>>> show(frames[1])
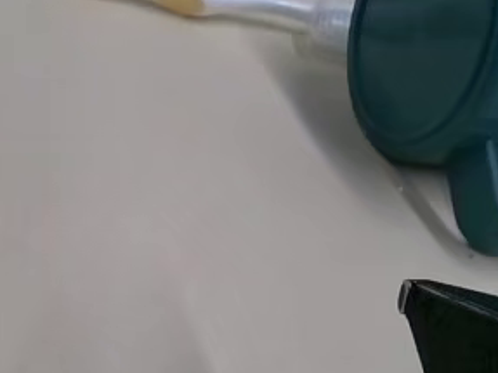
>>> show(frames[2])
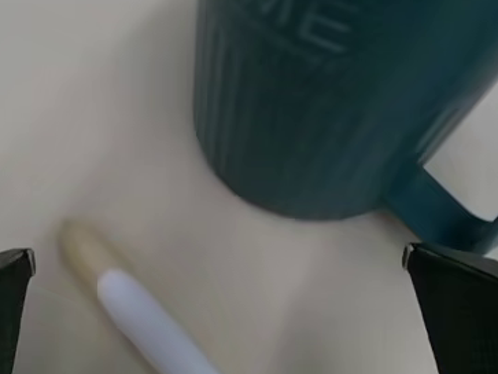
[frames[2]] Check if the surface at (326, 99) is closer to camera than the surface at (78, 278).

yes

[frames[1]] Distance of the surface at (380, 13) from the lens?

about 23.1 cm

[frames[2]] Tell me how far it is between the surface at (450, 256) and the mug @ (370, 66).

about 3.7 cm

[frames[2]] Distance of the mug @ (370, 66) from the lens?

about 10.2 cm

